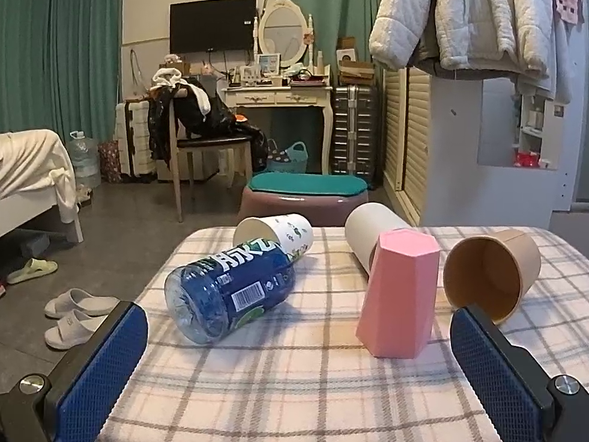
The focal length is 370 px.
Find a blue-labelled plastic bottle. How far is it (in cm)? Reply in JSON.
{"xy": [213, 294], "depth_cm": 28.5}
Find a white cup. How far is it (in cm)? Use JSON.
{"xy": [289, 230], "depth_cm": 41.8}
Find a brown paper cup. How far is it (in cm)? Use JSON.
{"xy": [490, 270], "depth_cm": 36.6}
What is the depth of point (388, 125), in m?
2.441
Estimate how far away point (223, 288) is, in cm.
29.1
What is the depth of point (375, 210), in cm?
43.6
